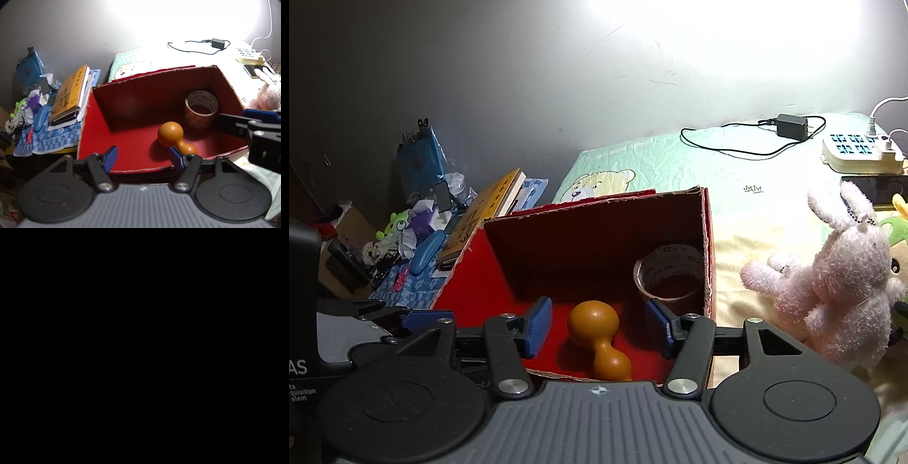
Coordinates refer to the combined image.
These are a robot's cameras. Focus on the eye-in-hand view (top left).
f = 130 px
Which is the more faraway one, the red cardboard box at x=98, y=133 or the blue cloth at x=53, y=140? blue cloth
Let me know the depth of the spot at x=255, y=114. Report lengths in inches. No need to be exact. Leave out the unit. 4
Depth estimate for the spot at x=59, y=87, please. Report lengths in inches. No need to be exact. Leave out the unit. 24
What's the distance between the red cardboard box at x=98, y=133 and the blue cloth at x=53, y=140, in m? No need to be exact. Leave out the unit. 0.28
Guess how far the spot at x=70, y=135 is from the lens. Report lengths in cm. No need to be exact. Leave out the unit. 40
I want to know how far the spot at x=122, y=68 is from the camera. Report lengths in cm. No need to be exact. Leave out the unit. 52
